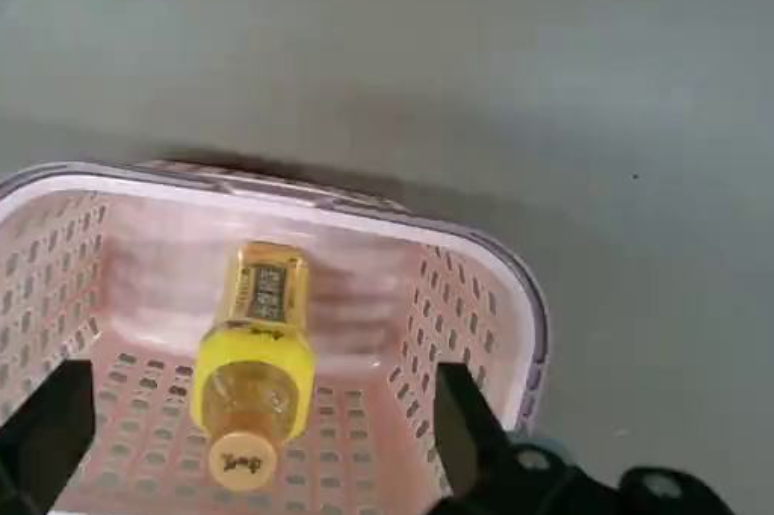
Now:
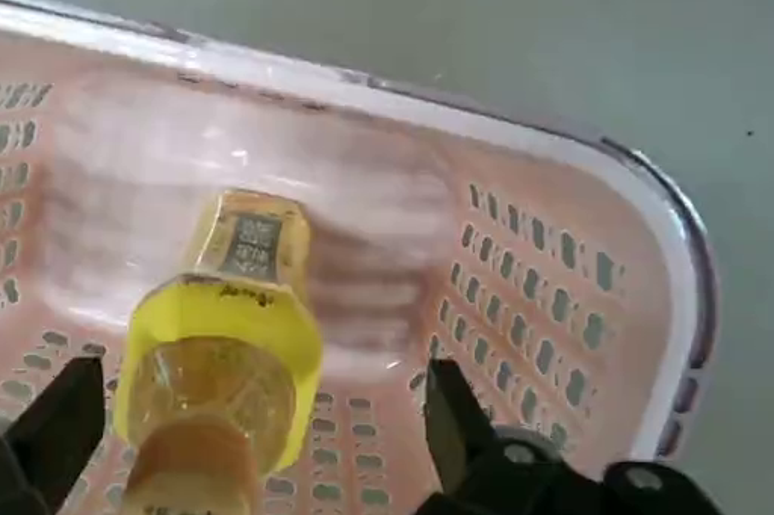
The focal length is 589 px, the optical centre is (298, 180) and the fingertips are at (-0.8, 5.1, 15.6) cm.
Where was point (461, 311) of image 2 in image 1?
[421, 323]
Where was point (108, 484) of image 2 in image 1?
[179, 456]
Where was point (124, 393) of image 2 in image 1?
[196, 397]
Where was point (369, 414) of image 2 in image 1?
[359, 401]
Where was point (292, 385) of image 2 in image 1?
[295, 388]
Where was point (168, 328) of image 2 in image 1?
[220, 357]
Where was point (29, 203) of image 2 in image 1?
[102, 261]
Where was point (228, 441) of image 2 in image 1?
[261, 423]
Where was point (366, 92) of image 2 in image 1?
[330, 214]
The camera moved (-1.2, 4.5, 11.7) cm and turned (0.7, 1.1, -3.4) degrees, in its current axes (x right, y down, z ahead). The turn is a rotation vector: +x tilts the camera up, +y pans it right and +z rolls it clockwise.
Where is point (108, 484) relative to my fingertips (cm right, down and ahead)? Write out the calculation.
In image 1: (179, 456)
Lens distortion: small
With the camera's turn undone = (179, 456) rotated by (-0.7, -1.1, 3.4) degrees = (150, 458)
Parallax in x = 150 − 108 = 42 px
Pixels from centre = 150 − 298 = -148 px
Depth = (focal length × move right − pixels from centre × move ahead) ÷ parallax = (589 × (-1.2) − (-148) × 11.7) ÷ 42 = (-706.8 − (-1731.6)) ÷ 42 = 1024.8 ÷ 42 = 24.4 cm
Right of the camera ≈ -8.0 cm
Down from the camera ≈ 12.8 cm
From the fingertips = (right, down, depth) − fingertips = (-8.0, 12.8, 24.4) − (-0.8, 5.1, 15.6) = (-7.2, 7.7, 8.8) cm
Between the fingers? no
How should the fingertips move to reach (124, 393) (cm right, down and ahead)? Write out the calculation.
In image 1: (196, 397)
Lens distortion: small
With the camera's turn undone = (196, 397) rotated by (-0.7, -1.1, 3.4) degrees = (171, 399)
Parallax in x = 171 − 124 = 47 px
Pixels from centre = 171 − 298 = -127 px
Depth = (focal length × move right − pixels from centre × move ahead) ÷ parallax = (589 × (-1.2) − (-127) × 11.7) ÷ 47 = (-706.8 − (-1485.9)) ÷ 47 = 779.1 ÷ 47 = 16.6 cm
Right of the camera = (x − centre x) × depth ÷ focal length = (124 − 298) × 16.6 ÷ 589 = -4.9 cm
Down from the camera = (y − centre y) × depth ÷ focal length = (393 − 180) × 16.6 ÷ 589 = 6.0 cm
From the fingertips = (right, down, depth) − fingertips = (-4.9, 6.0, 16.6) − (-0.8, 5.1, 15.6) = (-4.1, 0.9, 1.0) cm
Between the fingers? maybe
